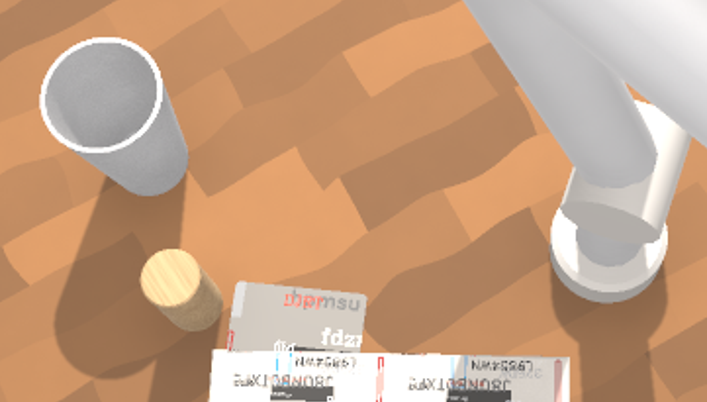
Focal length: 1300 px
please estimate depth for the cylinder at [181, 289]
Measure in cm.
=> 77.9 cm
How far from the camera would you say the point at [98, 108] is? Measure in cm.
=> 84.1 cm
What distance separates the cup at [110, 110] from the camera? Measure in cm.
=> 85.1 cm
What depth does the camera see the point at [255, 334] at? Measure in cm.
=> 83.3 cm
How far back from the lens is the card at [294, 320]? Measure in cm.
=> 83.3 cm
Is the point at [480, 144] less than 40 cm out from the lens? Yes or no?
=> No
